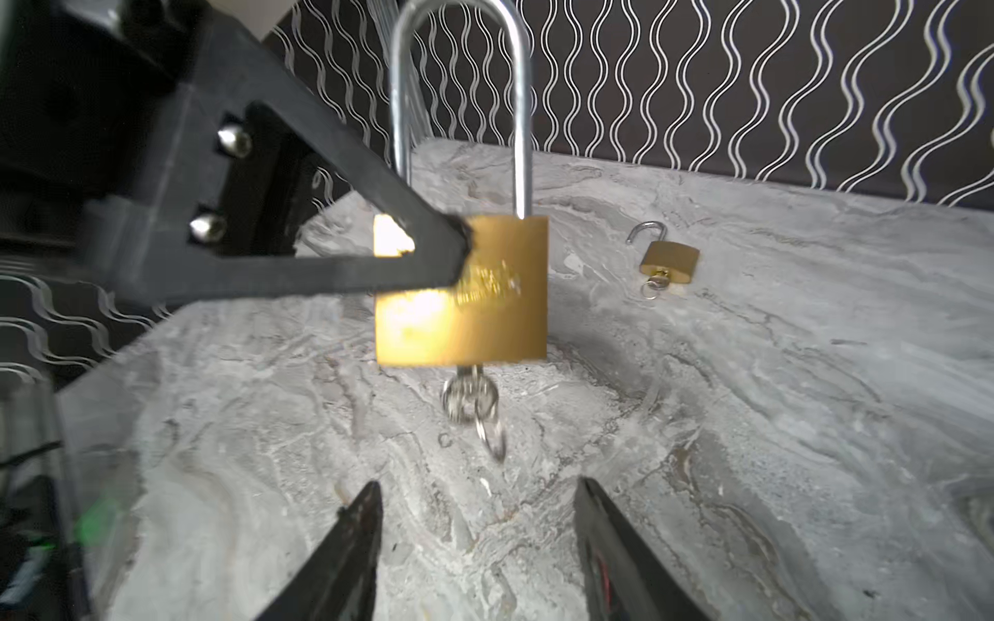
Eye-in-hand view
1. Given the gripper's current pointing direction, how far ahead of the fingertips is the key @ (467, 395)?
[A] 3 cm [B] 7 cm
A
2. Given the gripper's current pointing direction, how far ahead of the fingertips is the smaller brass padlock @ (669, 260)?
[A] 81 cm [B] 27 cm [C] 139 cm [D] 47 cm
B
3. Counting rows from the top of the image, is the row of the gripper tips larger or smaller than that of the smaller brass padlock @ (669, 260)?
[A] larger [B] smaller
A
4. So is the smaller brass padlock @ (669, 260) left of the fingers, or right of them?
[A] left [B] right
B
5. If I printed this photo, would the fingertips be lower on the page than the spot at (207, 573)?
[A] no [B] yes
A
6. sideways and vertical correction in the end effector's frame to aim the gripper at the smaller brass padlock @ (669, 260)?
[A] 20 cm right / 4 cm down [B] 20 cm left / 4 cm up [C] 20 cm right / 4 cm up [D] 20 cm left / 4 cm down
A
